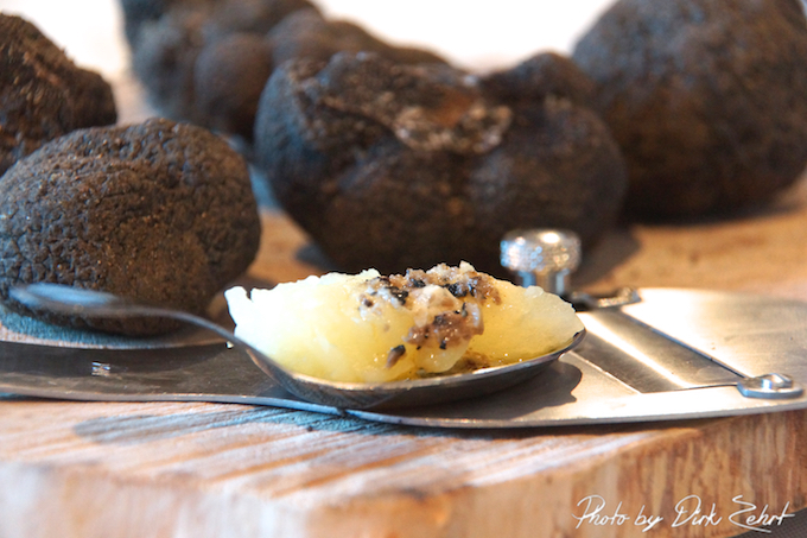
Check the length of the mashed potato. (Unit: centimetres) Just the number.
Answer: 5.2
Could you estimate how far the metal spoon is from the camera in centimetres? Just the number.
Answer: 16.6
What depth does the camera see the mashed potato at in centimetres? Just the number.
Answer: 16.6
